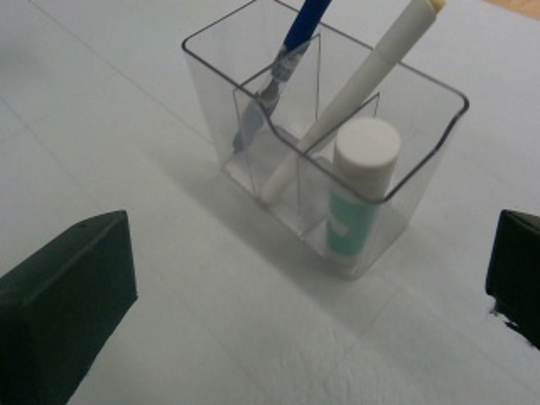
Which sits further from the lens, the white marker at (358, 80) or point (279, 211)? Point (279, 211)
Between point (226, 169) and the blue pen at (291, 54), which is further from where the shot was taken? Point (226, 169)
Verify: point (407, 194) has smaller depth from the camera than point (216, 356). Yes
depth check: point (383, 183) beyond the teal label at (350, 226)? No
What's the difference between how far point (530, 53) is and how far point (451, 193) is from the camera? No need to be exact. 0.07 m
